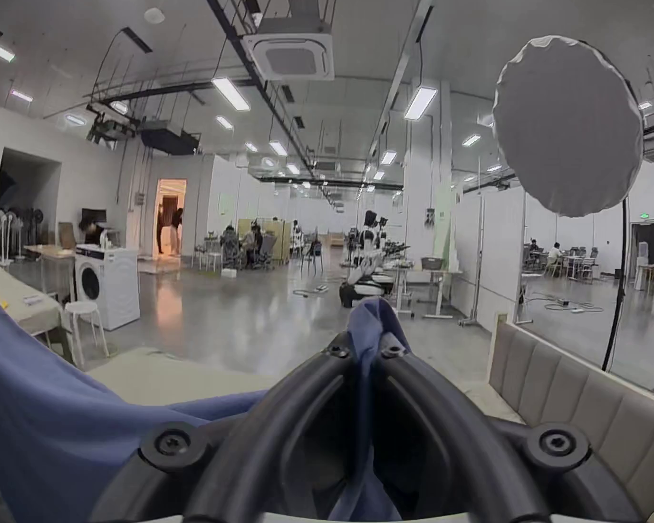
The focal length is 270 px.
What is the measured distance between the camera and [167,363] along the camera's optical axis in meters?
1.268

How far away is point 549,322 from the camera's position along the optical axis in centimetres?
322.8

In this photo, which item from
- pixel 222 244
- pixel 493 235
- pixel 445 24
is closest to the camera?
pixel 493 235

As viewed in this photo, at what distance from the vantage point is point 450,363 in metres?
2.344

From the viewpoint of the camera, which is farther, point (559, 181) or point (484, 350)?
point (484, 350)

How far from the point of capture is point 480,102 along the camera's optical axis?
19.499 ft

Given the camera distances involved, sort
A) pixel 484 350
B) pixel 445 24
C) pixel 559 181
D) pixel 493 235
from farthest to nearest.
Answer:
pixel 445 24, pixel 493 235, pixel 484 350, pixel 559 181

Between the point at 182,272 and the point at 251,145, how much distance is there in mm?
5048

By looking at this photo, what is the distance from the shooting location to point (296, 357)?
258.0 cm

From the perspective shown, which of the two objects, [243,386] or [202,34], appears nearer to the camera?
[243,386]

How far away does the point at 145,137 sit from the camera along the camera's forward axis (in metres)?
5.659

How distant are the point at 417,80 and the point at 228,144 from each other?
6.613 meters

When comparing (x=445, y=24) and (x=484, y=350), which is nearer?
(x=484, y=350)

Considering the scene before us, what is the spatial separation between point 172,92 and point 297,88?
12.855 feet

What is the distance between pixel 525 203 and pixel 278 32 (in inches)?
130.27

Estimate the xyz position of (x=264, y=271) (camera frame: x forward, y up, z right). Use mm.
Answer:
(7274, -285, -1710)

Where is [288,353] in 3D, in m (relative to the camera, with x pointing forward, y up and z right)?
(2.663, -0.934, -0.405)

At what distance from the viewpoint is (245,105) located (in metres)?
4.479

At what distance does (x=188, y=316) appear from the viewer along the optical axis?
333.0 cm

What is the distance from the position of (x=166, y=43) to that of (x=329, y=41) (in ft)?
16.638

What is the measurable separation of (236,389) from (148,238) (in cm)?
798.5

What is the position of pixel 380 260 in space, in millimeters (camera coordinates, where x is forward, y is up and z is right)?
(4229, 12, 842)

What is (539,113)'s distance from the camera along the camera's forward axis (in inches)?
31.93
